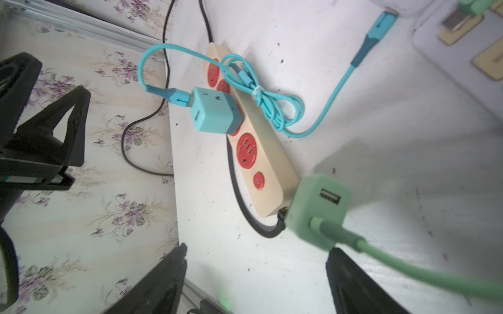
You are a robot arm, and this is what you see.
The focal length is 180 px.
> For a student exercise: find the displacement, in the gripper frame, from the fingertips to the teal charger plug seen at (215, 113). Use inches.
left: 1.5; up: 1.8; forward: 4.4
> For a student exercise: find the displacement, in the gripper frame, from the fingertips to the green charger seen at (315, 217). Use inches.
right: 1.5; up: 0.3; forward: 0.7
